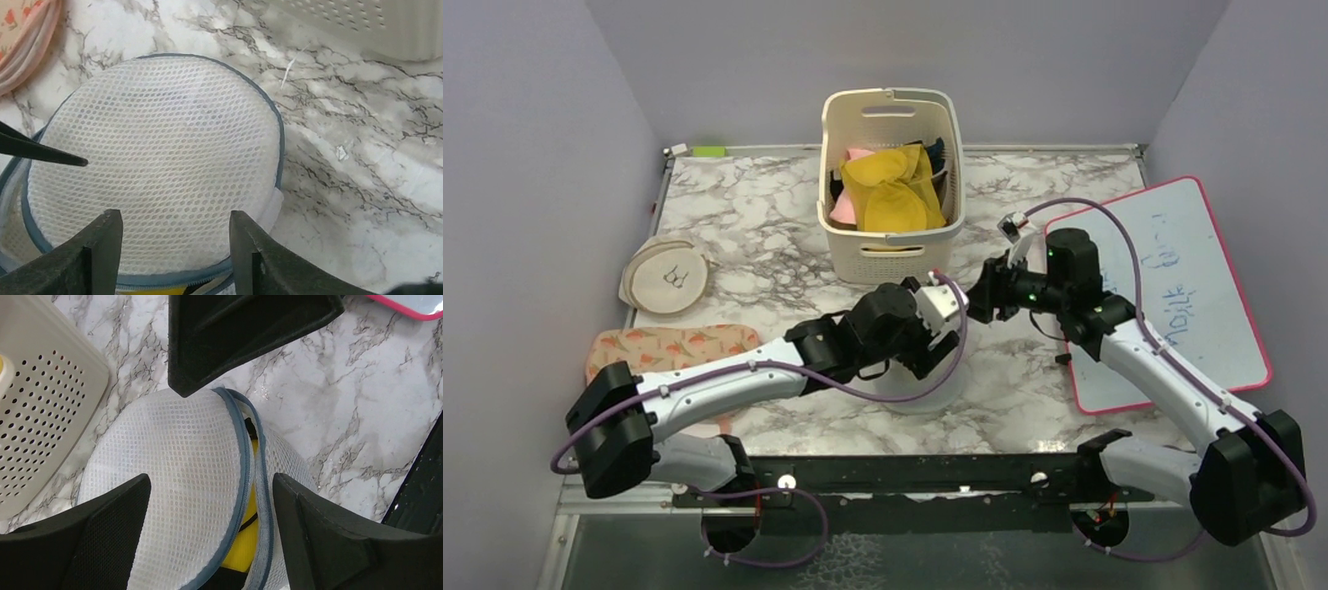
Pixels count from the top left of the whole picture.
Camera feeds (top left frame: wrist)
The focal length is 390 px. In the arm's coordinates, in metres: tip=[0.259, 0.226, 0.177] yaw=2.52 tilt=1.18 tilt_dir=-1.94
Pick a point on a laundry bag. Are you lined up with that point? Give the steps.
Laundry bag: pixel (167, 148)
Going straight down, the gripper lands at: (294, 238)
Error right in the picture ≈ -0.047 m
Error up in the picture ≈ 0.051 m
Picture right, in the arm's axes = (cos(yaw), sin(yaw)) = (cos(2.52), sin(2.52)) = (-0.813, 0.582)
Picture up, in the arm's axes = (-sin(yaw), cos(yaw)) = (-0.582, -0.813)
Move = error right × picture right + error up × picture up = -0.047 × (-0.813, 0.582) + 0.051 × (-0.582, -0.813) = (0.009, -0.069) m
Target = tip + move = (0.259, 0.226) + (0.009, -0.069) = (0.268, 0.157) m
Distance to move = √(0.009² + (-0.069)²) = 0.070 m
Lined up (within 0.02 m)? 0.070 ≥ 0.02, so no
